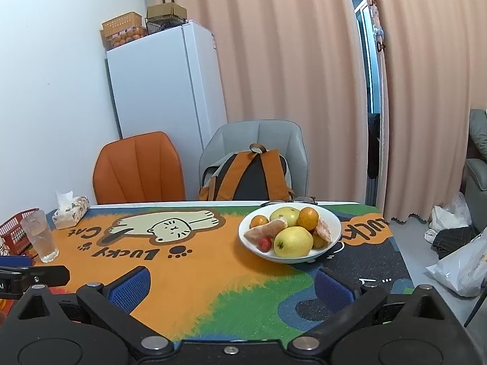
Which way should the camera turn, left or right, for the tissue box @ x=63, y=219 to leave the frame before whatever is at the centre of the current view does?
=> right
Which side of the plate @ x=333, y=230 do I nudge, right or left, so it ends up farther from the middle of the image?
=> left
